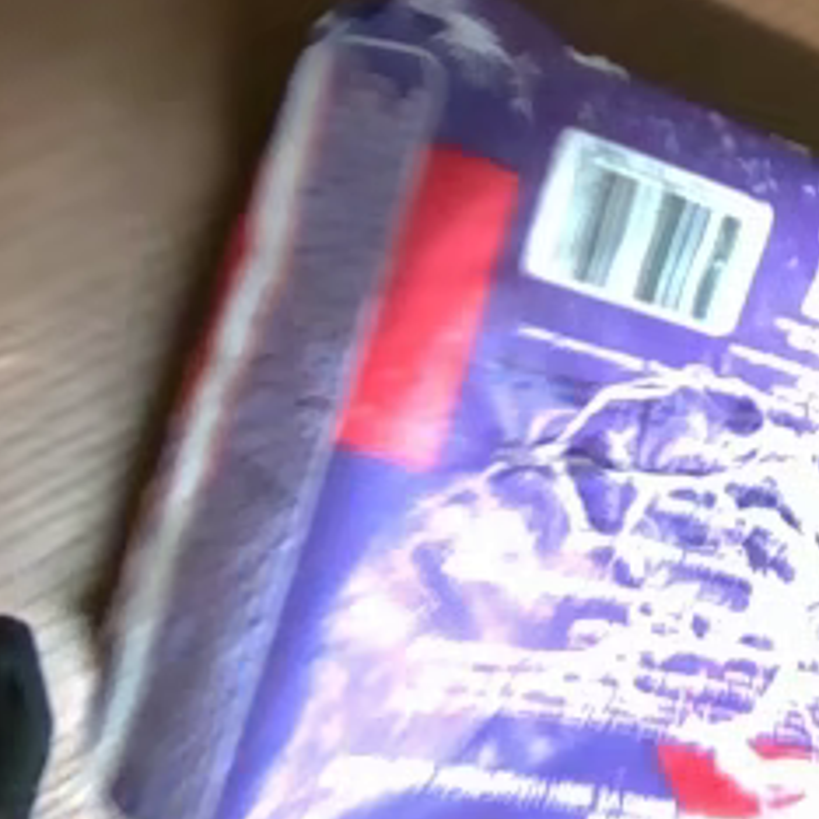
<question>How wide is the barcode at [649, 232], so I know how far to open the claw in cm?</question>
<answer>I'd put it at 1.8 cm.</answer>
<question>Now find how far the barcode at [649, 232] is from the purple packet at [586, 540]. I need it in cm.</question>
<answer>roughly 4.0 cm</answer>
